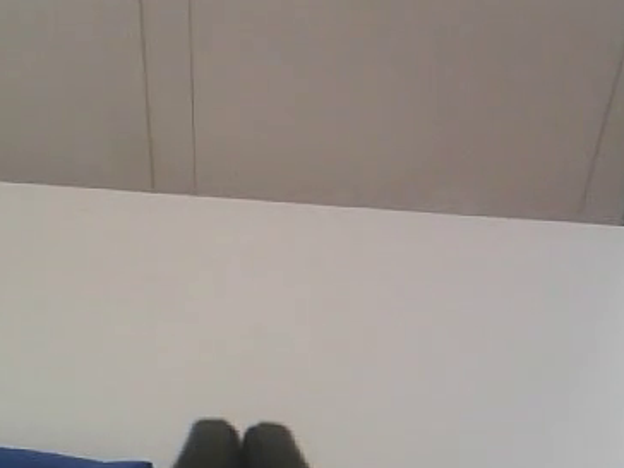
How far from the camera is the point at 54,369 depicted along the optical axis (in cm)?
55.6

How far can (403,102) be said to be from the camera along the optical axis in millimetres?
887

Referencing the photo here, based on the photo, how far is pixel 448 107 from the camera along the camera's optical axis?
0.89 meters

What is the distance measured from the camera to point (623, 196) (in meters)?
0.94

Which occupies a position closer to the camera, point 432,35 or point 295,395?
point 295,395

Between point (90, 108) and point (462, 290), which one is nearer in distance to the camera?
point (462, 290)

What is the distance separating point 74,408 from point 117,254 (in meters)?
0.18

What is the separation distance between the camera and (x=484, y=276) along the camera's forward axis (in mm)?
665

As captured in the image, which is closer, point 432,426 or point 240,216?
point 432,426

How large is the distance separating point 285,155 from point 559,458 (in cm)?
49.6

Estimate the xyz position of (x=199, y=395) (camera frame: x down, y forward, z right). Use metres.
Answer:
(0.104, 0.540, -0.073)

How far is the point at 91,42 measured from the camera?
2.828ft

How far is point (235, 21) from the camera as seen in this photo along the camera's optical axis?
0.85 meters

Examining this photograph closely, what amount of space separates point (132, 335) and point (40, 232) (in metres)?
0.17

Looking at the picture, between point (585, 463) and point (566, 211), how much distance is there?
475 millimetres

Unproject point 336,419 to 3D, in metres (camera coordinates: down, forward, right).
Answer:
(0.116, 0.528, 0.015)

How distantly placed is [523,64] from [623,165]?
0.522 feet

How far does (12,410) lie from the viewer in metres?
0.52

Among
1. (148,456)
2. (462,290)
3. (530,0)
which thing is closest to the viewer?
(148,456)

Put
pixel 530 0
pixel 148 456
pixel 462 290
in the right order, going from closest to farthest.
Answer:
pixel 148 456, pixel 462 290, pixel 530 0

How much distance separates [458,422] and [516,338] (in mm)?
100

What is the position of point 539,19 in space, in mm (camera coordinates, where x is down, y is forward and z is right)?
(-204, 842, 215)

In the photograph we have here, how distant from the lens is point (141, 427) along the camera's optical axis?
514 millimetres
